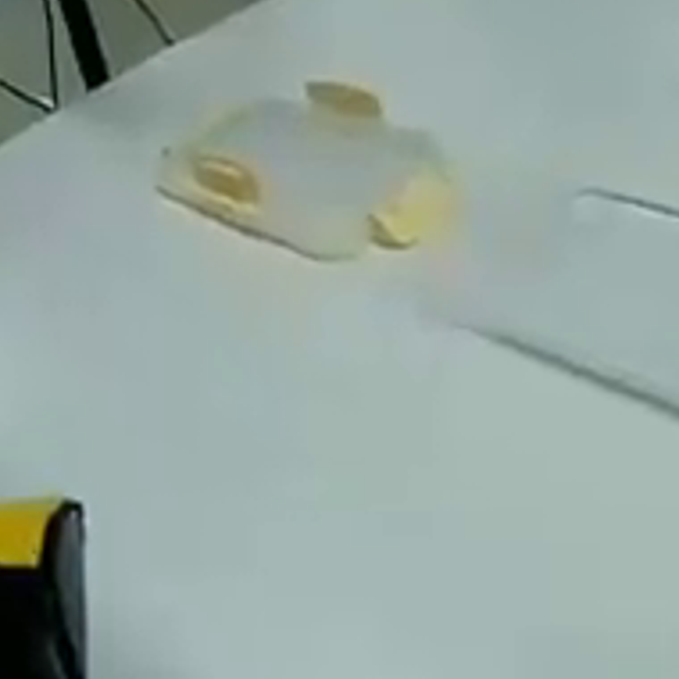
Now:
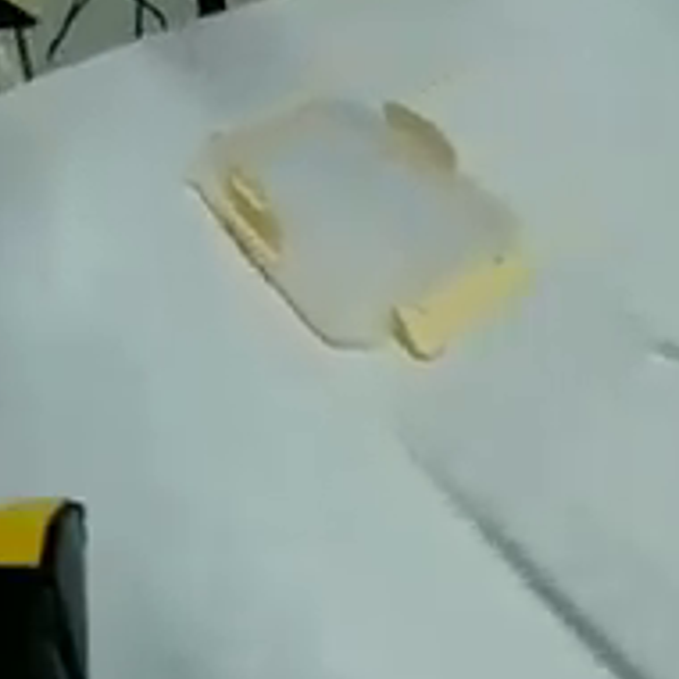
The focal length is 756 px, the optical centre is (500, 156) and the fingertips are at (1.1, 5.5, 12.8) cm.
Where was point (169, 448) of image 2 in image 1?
[214, 368]
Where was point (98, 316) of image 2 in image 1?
[108, 304]
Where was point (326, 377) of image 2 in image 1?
[324, 284]
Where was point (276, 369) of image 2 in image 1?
[278, 292]
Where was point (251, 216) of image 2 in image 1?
[226, 186]
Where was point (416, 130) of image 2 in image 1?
[339, 100]
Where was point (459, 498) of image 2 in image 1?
[471, 328]
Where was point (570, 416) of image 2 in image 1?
[538, 255]
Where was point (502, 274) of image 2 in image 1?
[446, 180]
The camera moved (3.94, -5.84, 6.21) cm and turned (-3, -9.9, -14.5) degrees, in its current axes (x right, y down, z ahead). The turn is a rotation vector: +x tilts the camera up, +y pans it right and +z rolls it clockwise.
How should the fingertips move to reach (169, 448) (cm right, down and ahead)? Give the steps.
Match in image 1: (214, 368)
Lens distortion: too large to triangulate
Depth by eye ≈ 24.2 cm
Right of the camera ≈ -12.0 cm
Down from the camera ≈ 10.6 cm
Offset = (right, down, depth) - fingertips = (-12.0, 10.6, 24.2) - (1.1, 5.5, 12.8) = (-13.1, 5.1, 11.4) cm
Between the fingers? no
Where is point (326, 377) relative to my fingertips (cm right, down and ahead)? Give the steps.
Match in image 1: (324, 284)
Lens distortion: large, but it has little effect on this depth
With the camera's turn undone = (324, 284) rotated by (3, 9.9, 14.5) degrees = (437, 211)
Parallax in y = 211 - 377 = -166 px
Pixels from centre = 211 - 156 = 55 px
Depth = (focal length · move down - pixels from centre · move ahead) / parallax = (756 · (-5.84) - 55 · 6.21) / (-166) = (-4415.04 - 341.55) / (-166) = -4756.59 / (-166) = 28.7 cm
Right of the camera ≈ -6.9 cm
Down from the camera ≈ 8.8 cm
Offset = (right, down, depth) - fingertips = (-6.9, 8.8, 28.7) - (1.1, 5.5, 12.8) = (-8.0, 3.3, 15.9) cm
Between the fingers? no
